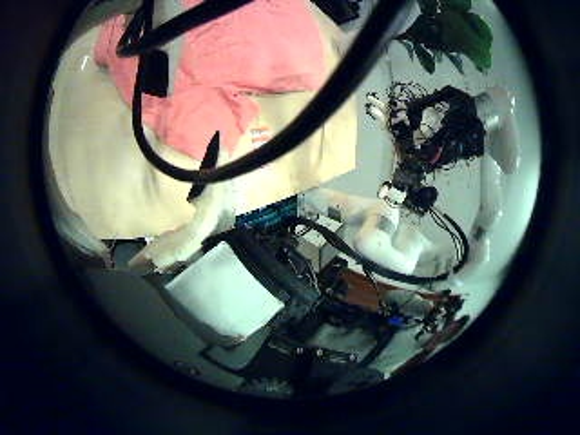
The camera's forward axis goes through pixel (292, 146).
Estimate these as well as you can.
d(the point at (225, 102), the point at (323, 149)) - 36.4 cm.
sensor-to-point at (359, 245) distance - 26.0 cm.
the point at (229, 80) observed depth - 22.8 cm.
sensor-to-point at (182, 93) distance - 17.9 cm.
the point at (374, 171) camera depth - 102.3 cm.
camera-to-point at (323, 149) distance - 49.0 cm.
